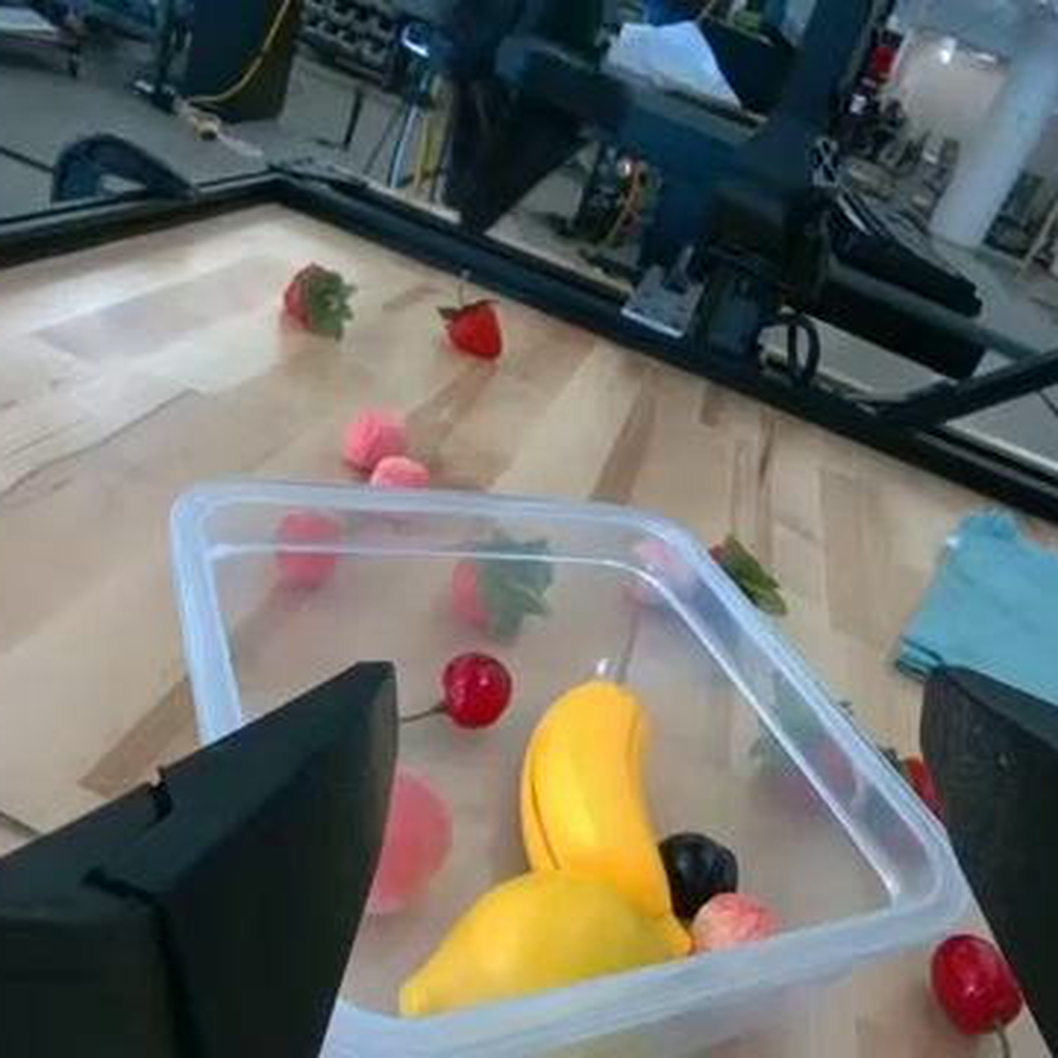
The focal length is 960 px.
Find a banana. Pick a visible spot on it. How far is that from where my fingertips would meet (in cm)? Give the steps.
Where the fingertips would meet: pixel (666, 705), depth: about 11.0 cm
Banana: pixel (586, 824), depth: about 24.5 cm
Forward = object depth - fingertip depth = 24.5 - 11.0 = 13.5 cm
Right of the fingertips: about -0.8 cm
Down from the fingertips: about 5.4 cm
Total distance = sqrt(forward^2 + right^2 + down^2) = sqrt(13.5^2 + (-0.8)^2 + 5.4^2) = 14.6 cm
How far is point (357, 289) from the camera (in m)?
0.635
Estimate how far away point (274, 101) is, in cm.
366.5
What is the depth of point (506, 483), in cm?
48.3
